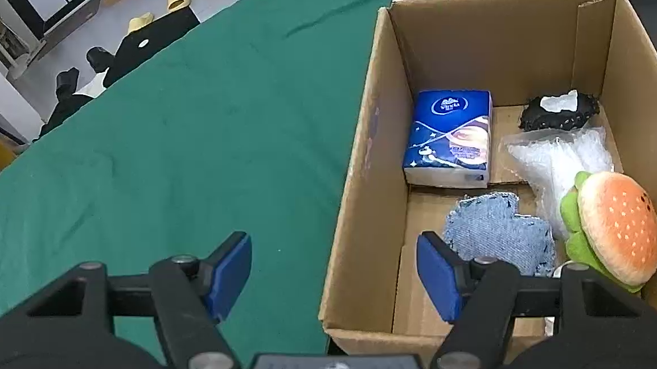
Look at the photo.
Sliding the blue tissue pack straight sideways in the image until it meets the black scrunchie, which direction would it travel: right or left?
right
If the wrist rolled 180 degrees so the camera is upside down, would the black scrunchie show up to the right or left of the blue tissue pack?
left
Cutting a taut straight cable from the camera to each object, which object, the blue tissue pack or the burger plush, gets the longer cable?
the blue tissue pack
If this picture were projected onto a screen, which side would the burger plush be on for the audience in front: right or left?
right
